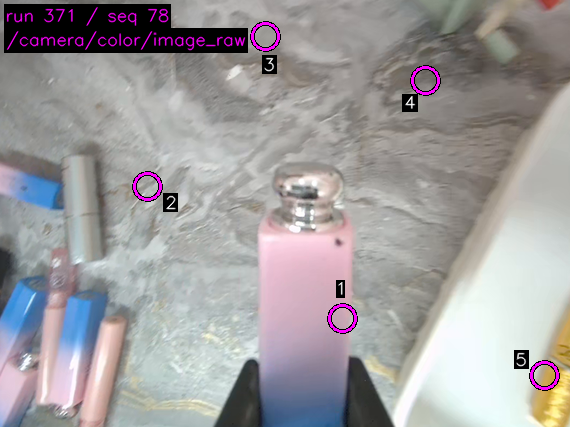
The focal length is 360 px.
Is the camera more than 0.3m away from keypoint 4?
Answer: no
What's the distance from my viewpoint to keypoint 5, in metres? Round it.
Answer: 0.22m
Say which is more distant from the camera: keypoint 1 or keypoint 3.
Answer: keypoint 3
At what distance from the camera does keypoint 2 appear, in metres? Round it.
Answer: 0.29m
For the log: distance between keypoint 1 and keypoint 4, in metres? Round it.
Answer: 0.22m
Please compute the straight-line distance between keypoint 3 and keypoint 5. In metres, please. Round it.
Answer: 0.28m
